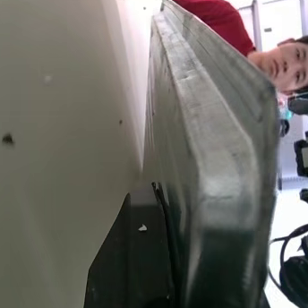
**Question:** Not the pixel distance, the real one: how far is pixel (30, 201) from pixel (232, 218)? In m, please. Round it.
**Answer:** Approximately 0.07 m.

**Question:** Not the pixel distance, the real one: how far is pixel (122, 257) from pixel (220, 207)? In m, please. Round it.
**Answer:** Approximately 0.02 m.

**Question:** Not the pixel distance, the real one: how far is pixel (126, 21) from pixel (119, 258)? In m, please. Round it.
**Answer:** Approximately 0.23 m.

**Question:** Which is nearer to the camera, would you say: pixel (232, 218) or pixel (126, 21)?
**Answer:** Pixel (232, 218).

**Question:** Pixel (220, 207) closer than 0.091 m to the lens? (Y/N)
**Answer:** Y.

